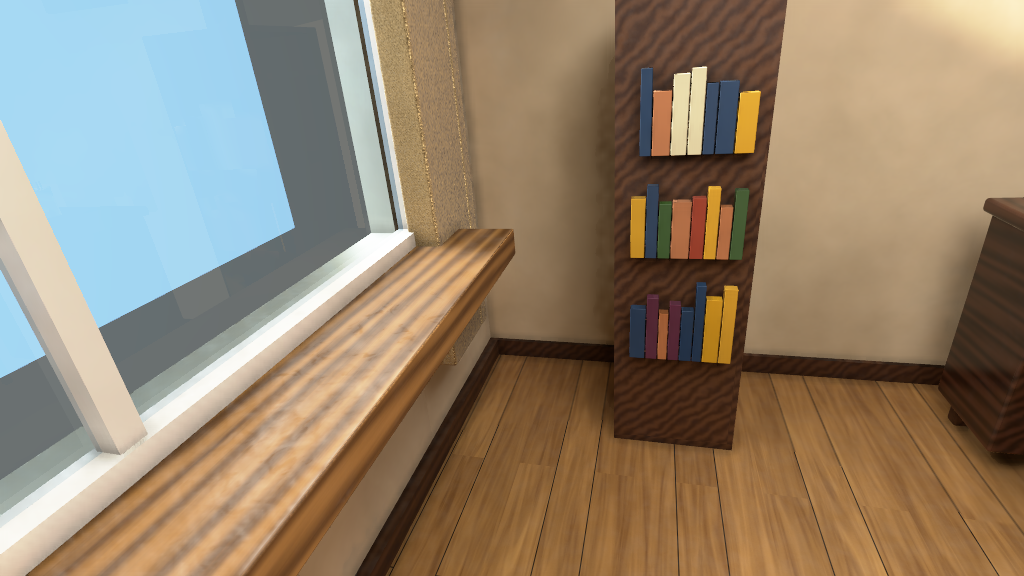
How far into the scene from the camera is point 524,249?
7.306 ft

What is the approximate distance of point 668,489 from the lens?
5.398 feet

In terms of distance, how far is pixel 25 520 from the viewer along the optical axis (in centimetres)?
56.5

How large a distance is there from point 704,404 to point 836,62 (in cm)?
119.5

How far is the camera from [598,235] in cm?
211.7

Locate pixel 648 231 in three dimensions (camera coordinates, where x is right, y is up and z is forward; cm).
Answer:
(39.7, 16.5, 149.9)

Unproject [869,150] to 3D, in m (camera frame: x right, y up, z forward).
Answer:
(1.215, 0.467, 1.750)

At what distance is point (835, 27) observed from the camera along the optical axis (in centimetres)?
163.2

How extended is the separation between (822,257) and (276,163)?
1.896m

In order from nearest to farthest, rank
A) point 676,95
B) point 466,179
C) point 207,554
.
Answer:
point 207,554, point 676,95, point 466,179

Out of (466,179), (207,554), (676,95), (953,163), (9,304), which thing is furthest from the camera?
(953,163)

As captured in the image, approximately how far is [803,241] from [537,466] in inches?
50.61

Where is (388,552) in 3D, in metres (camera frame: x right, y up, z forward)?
(-0.350, -0.749, 1.459)

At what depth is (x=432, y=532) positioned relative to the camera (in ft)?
5.142

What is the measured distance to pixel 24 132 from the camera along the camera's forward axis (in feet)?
2.748

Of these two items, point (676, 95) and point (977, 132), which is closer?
point (676, 95)

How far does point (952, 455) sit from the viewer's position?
167.9 centimetres

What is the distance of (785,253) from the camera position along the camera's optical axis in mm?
1961

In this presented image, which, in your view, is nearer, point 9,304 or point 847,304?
point 9,304

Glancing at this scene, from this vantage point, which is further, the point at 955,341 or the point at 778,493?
the point at 955,341

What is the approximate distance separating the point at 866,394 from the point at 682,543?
1076 millimetres

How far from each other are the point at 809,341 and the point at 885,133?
0.818 metres

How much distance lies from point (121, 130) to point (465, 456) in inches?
54.50
